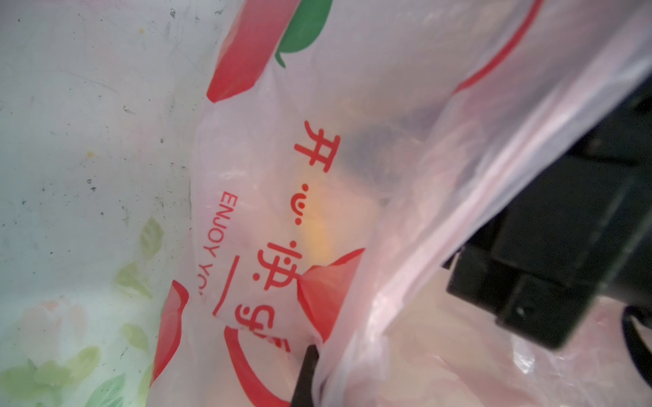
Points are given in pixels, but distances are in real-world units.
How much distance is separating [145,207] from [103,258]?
46 millimetres

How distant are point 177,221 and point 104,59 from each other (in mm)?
147

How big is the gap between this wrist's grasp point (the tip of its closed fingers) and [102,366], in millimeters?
185

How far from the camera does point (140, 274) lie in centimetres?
18.5

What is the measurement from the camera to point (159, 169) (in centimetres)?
19.9

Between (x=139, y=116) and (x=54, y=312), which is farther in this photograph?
(x=139, y=116)

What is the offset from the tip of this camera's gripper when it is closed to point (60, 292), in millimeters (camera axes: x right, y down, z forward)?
(-191, -2, 75)

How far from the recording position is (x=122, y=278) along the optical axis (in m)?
0.181

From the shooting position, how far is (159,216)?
0.194 metres

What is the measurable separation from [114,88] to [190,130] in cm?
6.7

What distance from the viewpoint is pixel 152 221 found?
192 millimetres

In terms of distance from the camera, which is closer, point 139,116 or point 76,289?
point 76,289

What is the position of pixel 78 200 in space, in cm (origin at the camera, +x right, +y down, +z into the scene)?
(-18.9, -1.7, 18.0)

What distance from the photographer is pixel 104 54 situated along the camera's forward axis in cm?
19.9

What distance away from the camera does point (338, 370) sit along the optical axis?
0.211 feet

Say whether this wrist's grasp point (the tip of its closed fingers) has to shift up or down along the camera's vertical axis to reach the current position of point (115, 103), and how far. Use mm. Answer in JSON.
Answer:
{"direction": "up", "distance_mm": 147}

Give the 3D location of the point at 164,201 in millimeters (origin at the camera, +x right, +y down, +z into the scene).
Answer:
(-132, -17, 196)

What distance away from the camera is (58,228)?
0.174 meters

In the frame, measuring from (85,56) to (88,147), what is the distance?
7.6cm

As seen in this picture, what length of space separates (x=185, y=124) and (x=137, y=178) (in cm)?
6.0

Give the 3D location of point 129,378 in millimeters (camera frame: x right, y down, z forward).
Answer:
(-144, 112, 174)

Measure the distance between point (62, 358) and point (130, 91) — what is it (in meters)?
0.204

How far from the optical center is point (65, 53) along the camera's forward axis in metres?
0.191

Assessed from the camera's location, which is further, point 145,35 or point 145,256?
point 145,35
